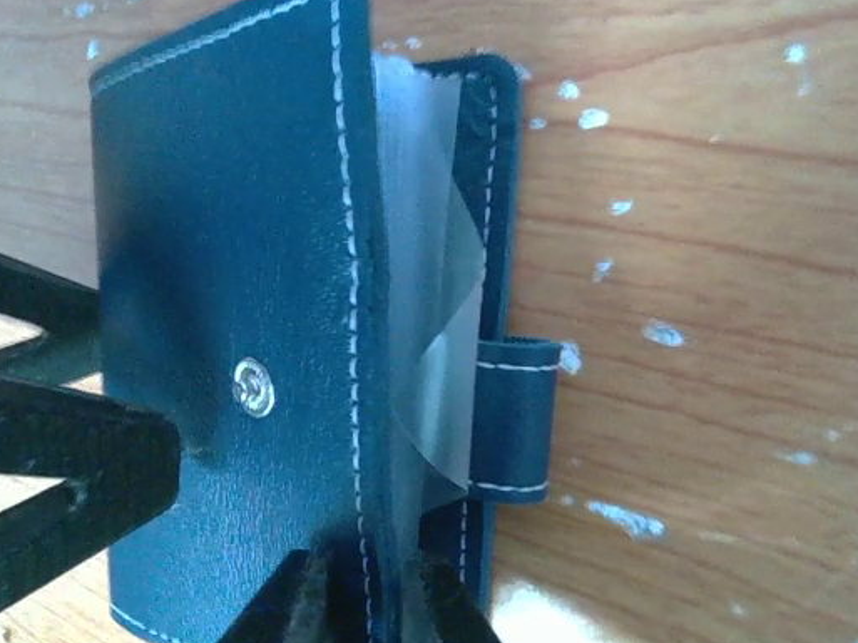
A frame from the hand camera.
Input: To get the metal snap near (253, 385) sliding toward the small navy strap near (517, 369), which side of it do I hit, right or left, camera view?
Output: left
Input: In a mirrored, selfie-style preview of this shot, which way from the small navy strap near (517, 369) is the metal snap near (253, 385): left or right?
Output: right
